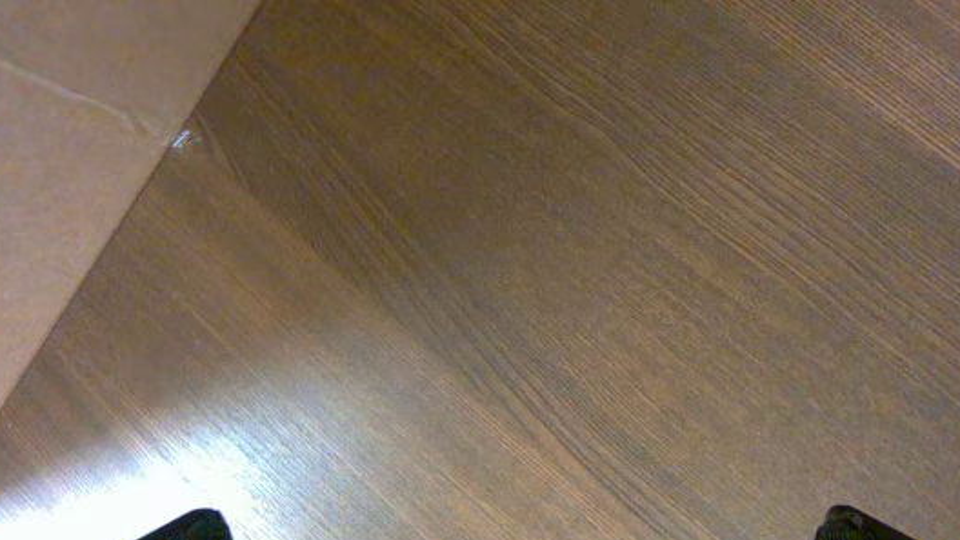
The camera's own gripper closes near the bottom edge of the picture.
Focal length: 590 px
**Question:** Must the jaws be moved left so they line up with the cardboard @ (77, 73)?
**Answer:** Yes.

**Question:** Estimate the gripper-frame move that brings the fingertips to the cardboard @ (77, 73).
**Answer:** 28.1 centimeters left, 5.5 centimeters up, 32.2 centimeters forward.

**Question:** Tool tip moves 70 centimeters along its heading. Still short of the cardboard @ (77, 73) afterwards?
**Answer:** No.

